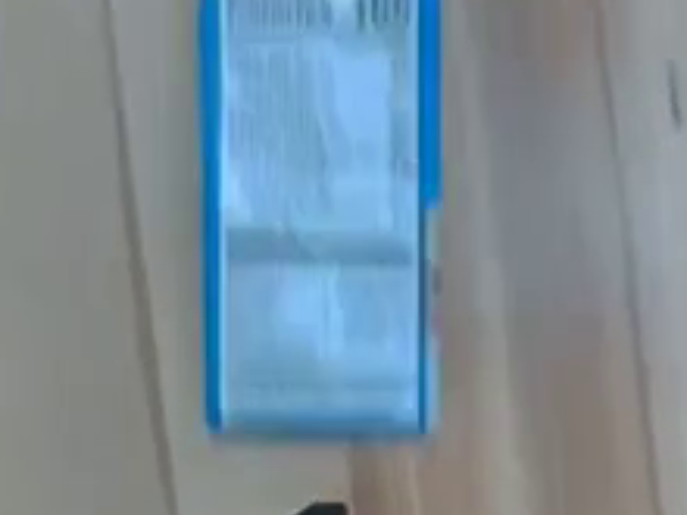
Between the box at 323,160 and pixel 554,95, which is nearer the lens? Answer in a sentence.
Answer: Measured from the camera, the closer of pixel 554,95 and the box at 323,160 is the box at 323,160.
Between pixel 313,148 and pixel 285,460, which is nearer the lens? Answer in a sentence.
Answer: Measured from the camera, the closer of pixel 285,460 and pixel 313,148 is pixel 313,148.
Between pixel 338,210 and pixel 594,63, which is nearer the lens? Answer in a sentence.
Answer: Measured from the camera, the closer of pixel 594,63 and pixel 338,210 is pixel 338,210.
